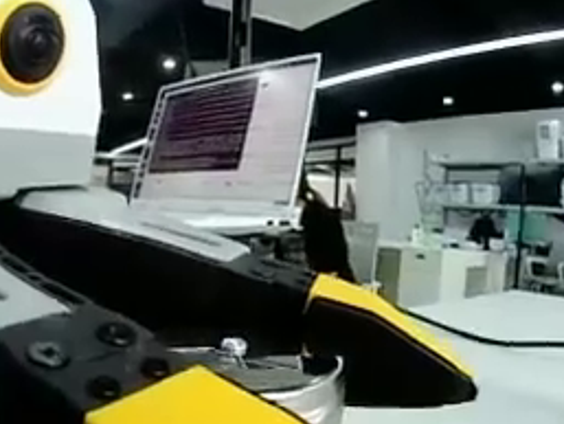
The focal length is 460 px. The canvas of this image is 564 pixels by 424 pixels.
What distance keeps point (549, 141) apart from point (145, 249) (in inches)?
214.48

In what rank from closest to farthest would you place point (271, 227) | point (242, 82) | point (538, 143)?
point (271, 227) < point (242, 82) < point (538, 143)

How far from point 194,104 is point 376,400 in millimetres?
727

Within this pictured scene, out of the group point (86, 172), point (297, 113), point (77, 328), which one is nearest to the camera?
point (77, 328)

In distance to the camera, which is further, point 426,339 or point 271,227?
point 271,227

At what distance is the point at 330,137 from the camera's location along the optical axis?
575.5cm

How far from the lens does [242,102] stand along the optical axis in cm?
70.4

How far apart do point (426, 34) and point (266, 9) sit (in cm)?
175.3

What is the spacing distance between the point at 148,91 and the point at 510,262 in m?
4.249

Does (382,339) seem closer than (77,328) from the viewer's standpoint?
No

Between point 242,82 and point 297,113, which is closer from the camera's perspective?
point 297,113

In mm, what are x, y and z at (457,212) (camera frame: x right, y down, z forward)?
(2113, -37, 5318)

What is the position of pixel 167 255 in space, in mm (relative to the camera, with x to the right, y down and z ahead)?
(-29, 11, 115)

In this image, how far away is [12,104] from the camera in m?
0.104

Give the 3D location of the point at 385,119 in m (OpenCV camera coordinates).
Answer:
(1.383, -1.238, 6.030)

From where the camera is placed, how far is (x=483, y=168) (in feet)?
16.978

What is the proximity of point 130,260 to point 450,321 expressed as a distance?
22.83 inches

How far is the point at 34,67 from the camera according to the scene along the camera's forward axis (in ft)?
0.339

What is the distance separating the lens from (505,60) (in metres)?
4.609

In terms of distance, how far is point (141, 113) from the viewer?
5.048m

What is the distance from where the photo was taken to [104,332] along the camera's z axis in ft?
0.194

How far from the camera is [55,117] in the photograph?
0.393 feet

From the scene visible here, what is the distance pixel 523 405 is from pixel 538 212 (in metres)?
3.675
